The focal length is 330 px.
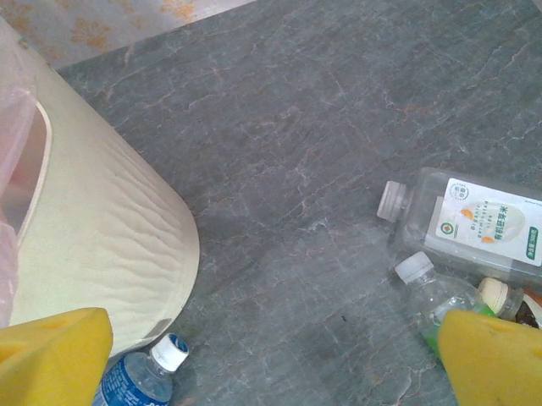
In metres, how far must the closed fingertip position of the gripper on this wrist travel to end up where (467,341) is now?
0.049

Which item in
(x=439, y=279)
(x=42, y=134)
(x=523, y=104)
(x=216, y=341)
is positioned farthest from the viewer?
(x=523, y=104)

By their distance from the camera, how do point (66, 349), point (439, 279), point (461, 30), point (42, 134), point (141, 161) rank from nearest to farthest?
point (66, 349) → point (42, 134) → point (141, 161) → point (439, 279) → point (461, 30)

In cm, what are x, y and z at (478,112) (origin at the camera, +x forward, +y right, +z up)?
(38.9, 24.1, 10.4)

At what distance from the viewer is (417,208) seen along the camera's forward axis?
0.314 metres

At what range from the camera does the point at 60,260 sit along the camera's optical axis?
6.65 inches

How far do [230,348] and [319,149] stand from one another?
0.249 meters

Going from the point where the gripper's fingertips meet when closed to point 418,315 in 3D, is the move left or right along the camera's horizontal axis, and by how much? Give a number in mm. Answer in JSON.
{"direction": "right", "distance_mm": 136}

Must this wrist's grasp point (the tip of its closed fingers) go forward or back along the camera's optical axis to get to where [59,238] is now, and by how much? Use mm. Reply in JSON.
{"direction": "forward", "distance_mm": 72}

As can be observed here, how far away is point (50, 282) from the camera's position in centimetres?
16.7

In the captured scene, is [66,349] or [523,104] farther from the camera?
[523,104]

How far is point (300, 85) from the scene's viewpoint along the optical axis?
1.449ft

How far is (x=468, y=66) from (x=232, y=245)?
0.367 m

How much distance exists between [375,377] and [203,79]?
0.428m

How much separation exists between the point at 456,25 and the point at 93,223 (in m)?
0.488

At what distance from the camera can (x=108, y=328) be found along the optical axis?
0.299 feet

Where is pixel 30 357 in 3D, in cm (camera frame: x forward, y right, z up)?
(6.5, -4.8, -3.1)

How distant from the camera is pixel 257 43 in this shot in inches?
18.80

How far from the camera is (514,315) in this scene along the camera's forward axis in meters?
0.287

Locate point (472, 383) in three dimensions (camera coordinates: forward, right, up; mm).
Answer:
(79, 48, -44)

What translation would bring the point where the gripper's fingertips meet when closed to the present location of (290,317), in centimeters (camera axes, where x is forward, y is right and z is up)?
(25.5, 1.6, -8.9)

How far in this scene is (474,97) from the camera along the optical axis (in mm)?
395

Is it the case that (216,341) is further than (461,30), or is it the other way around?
(461,30)

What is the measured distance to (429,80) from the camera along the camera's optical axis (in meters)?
0.412

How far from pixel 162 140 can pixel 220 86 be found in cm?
11.1

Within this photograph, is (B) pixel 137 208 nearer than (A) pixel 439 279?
Yes

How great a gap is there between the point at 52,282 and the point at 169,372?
19.1 centimetres
